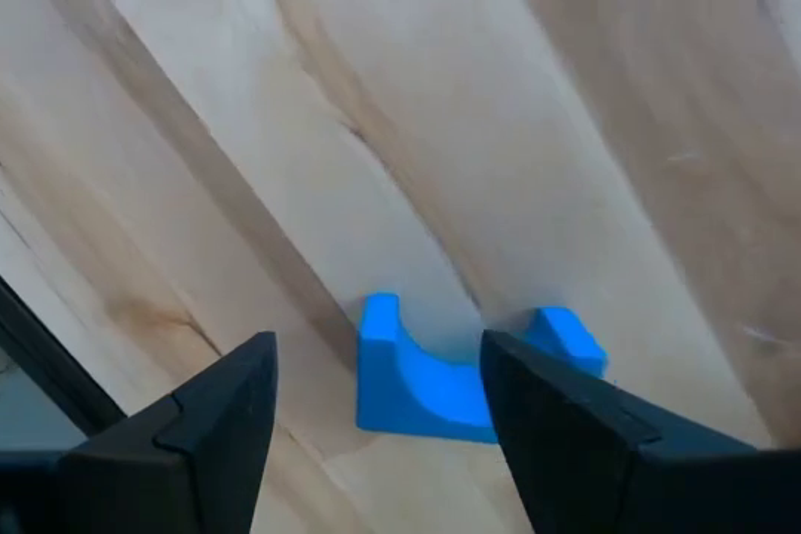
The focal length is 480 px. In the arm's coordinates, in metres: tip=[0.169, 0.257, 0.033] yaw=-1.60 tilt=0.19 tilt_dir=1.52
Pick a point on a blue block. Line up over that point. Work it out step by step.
Blue block: pixel (423, 399)
Going straight down, the gripper lands at: (394, 305)
Offset right in the image ≈ 0.010 m
Offset up in the image ≈ -0.023 m
Image right, in the arm's axes = (cos(yaw), sin(yaw)) = (cos(-1.60), sin(-1.60)) = (-0.029, -1.000)
Image up, in the arm's axes = (-sin(yaw), cos(yaw)) = (1.000, -0.029)
Move = offset right × image right + offset up × image up = 0.010 × (-0.029, -1.000) + (-0.023) × (1.000, -0.029) = (-0.023, -0.009) m
New position = tip + move = (0.169, 0.257) + (-0.023, -0.009) = (0.146, 0.248) m
Length of the move = √((-0.023)² + (-0.009)²) = 0.025 m
Lined up to begin with (within 0.02 m)? 0.025 ≥ 0.02, so no
